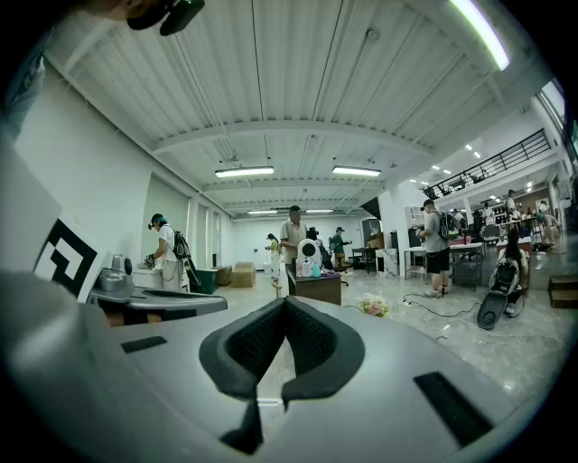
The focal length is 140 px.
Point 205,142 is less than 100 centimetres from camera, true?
No.
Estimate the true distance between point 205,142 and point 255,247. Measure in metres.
Around 3.583 metres.
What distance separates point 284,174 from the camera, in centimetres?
Around 328.1 centimetres.
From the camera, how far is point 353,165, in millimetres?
Around 2828 millimetres.
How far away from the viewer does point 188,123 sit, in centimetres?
Around 142.4 centimetres.
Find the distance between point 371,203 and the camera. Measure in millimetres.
Around 4623 millimetres.
